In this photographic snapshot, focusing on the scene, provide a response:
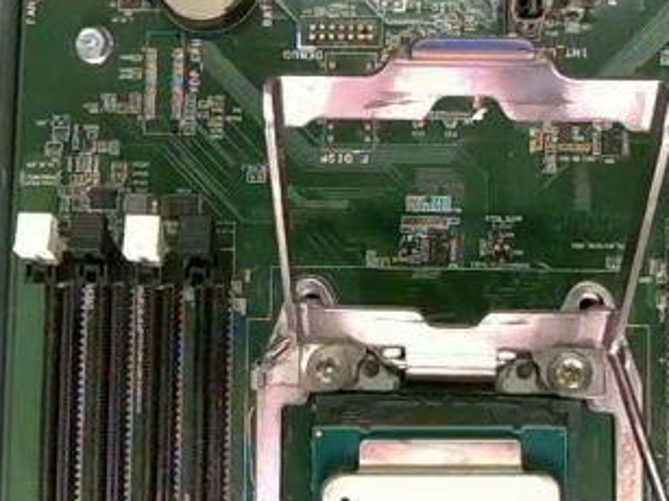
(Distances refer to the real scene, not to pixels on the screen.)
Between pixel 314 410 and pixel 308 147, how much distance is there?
0.052 metres

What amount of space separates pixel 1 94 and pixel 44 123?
0.40 inches

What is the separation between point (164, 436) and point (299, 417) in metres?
0.028

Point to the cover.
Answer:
(354, 99)

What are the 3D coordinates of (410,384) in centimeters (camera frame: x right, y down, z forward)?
(1.5, 2.5, 16.8)

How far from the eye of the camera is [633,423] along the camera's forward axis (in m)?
0.167

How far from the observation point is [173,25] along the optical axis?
0.179 metres

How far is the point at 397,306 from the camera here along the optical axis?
175mm

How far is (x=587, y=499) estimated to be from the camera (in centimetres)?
16.9

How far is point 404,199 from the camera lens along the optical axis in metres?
0.174

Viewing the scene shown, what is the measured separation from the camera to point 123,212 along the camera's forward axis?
17.9 cm

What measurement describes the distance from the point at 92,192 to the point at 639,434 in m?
0.119

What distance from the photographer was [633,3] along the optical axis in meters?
0.170

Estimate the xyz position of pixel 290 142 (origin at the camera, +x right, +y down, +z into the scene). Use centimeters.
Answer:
(-0.9, -2.2, 17.6)

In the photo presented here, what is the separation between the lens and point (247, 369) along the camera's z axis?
0.578 ft
